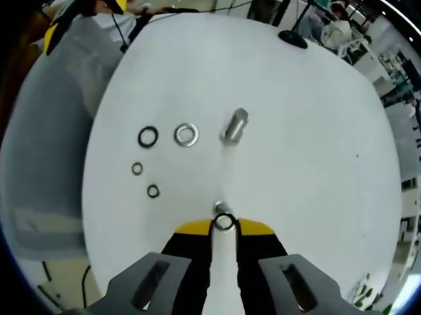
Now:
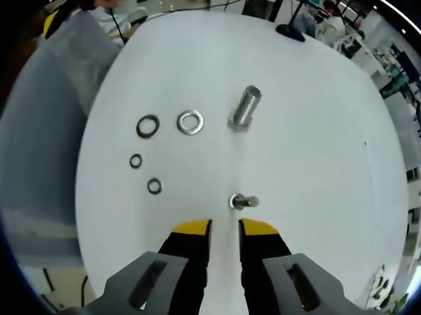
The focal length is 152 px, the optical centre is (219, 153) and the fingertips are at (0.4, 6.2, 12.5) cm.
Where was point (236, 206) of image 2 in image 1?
[218, 212]
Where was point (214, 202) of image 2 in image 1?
[205, 206]
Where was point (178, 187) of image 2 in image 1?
[175, 191]
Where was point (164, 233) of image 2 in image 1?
[166, 233]
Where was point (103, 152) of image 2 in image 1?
[107, 158]
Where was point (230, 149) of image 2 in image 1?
[222, 161]
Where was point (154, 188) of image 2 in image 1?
[153, 193]
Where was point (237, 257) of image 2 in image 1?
[233, 257]
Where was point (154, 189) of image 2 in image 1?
[153, 194]
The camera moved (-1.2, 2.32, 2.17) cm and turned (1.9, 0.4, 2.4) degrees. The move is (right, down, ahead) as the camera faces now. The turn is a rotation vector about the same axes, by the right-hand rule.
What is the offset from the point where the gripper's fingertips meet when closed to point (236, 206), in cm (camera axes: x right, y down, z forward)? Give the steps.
In image 1: (218, 212)
Lens distortion: too large to triangulate
Depth by eye ≈ 16.3 cm
Right of the camera ≈ 1.9 cm
Down from the camera ≈ 6.0 cm
From the fingertips = (right, down, depth) - fingertips = (1.9, 6.0, 16.3) - (0.4, 6.2, 12.5) = (1.5, -0.2, 3.8) cm
Between the fingers? no
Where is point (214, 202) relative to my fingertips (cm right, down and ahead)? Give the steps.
In image 1: (205, 206)
Lens distortion: too large to triangulate
Depth by eye ≈ 16.7 cm
Right of the camera ≈ -0.6 cm
Down from the camera ≈ 5.6 cm
From the fingertips = (right, down, depth) - fingertips = (-0.6, 5.6, 16.7) - (0.4, 6.2, 12.5) = (-1.0, -0.6, 4.2) cm
Between the fingers? no
